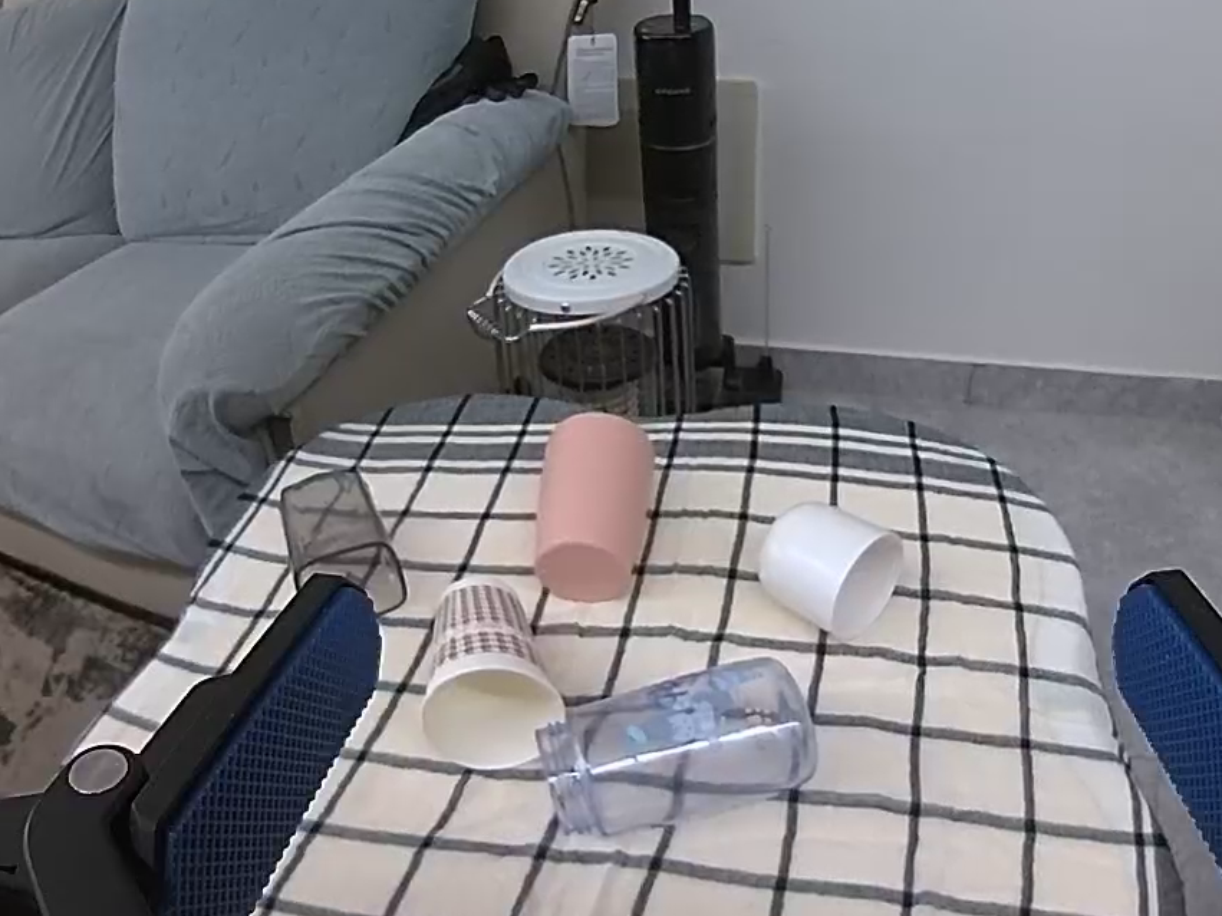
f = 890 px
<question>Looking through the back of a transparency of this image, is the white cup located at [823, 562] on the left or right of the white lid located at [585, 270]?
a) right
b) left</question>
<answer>b)</answer>
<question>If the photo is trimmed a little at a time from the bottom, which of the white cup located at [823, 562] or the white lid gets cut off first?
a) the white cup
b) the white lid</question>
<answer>a)</answer>
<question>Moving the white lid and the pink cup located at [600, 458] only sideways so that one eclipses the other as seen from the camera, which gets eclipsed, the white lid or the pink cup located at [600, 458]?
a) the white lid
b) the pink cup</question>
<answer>a)</answer>
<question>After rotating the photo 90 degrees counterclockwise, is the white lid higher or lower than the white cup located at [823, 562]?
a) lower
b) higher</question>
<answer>a)</answer>
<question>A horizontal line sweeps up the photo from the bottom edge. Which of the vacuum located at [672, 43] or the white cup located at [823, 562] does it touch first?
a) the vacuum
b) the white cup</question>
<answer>b)</answer>
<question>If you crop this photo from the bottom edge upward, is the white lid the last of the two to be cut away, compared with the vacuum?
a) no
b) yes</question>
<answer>a)</answer>
